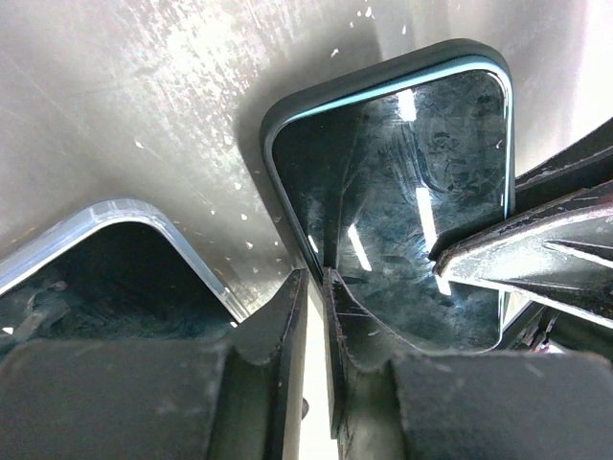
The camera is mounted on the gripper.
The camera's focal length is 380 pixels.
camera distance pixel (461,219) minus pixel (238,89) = 2.5 centimeters
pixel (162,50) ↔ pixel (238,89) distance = 2.2 centimeters
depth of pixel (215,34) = 9.8 centimeters
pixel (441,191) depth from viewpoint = 12.6 centimeters
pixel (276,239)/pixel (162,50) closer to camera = Pixel (162,50)
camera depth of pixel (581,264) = 13.5 centimeters
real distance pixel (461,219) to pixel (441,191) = 1.5 centimeters
